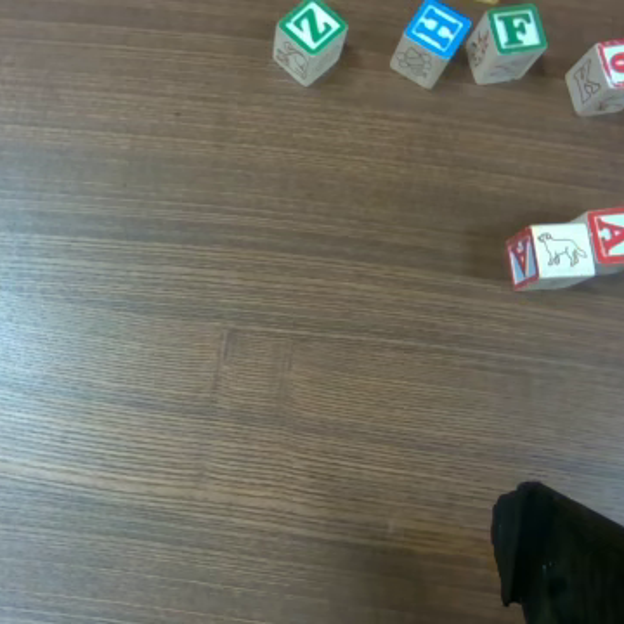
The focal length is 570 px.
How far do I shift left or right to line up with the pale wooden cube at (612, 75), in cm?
20.7 right

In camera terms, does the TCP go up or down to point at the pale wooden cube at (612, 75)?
up

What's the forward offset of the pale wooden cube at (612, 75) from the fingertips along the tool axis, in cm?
26.6

